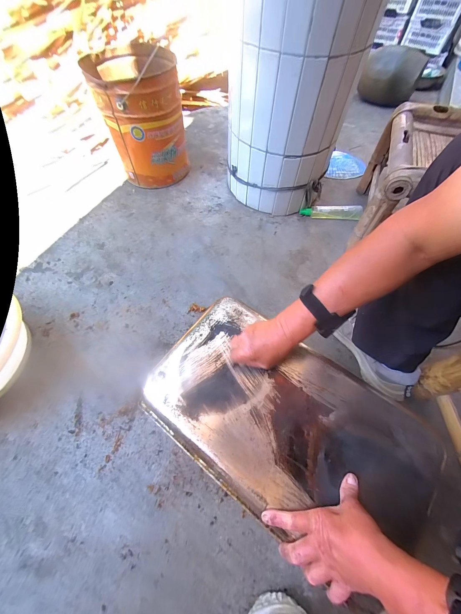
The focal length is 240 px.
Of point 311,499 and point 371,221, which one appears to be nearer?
point 311,499

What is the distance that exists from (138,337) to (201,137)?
41.74 inches

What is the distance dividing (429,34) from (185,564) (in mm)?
2518

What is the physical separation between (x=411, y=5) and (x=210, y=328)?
2081mm

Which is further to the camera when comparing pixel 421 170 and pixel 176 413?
pixel 421 170

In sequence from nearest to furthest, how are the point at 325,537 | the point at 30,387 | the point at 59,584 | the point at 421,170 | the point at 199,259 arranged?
the point at 325,537 < the point at 59,584 < the point at 421,170 < the point at 30,387 < the point at 199,259

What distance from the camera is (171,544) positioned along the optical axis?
18.23 inches

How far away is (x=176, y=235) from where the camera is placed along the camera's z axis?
866 mm

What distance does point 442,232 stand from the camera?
10.30 inches

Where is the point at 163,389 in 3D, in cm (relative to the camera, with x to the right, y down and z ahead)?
(-12.4, 15.4, 44.5)

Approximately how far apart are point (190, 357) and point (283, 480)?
0.258 m

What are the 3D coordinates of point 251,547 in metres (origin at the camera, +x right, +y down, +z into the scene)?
(0.041, 0.471, 0.466)

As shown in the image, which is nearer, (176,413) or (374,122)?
(176,413)

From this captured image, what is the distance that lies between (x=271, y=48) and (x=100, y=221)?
737 millimetres

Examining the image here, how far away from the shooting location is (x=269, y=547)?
0.468 m

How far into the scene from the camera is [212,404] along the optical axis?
1.421ft

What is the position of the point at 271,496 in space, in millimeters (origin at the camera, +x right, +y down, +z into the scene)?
(63, 295, 370)

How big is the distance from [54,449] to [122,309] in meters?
0.364

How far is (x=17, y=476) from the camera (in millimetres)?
504

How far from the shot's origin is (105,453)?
53.1 cm

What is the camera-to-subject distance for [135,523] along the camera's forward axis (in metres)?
0.476

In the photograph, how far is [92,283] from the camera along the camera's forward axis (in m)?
0.758

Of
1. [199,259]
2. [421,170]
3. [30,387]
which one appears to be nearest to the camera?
[421,170]
